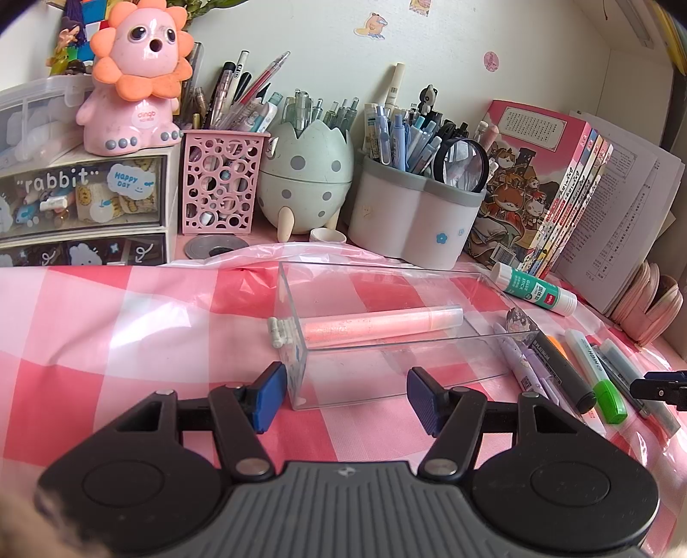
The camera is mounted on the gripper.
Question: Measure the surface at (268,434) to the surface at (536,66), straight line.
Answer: about 60.4 centimetres

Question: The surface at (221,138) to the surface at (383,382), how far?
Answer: about 23.1 centimetres

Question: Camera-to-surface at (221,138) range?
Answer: about 23.3 centimetres

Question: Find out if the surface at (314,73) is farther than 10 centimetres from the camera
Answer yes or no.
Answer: yes

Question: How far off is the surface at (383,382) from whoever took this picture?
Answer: about 18.1 centimetres

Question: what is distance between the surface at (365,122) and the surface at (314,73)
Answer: about 8.1 centimetres

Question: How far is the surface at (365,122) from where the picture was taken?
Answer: about 29.6 centimetres

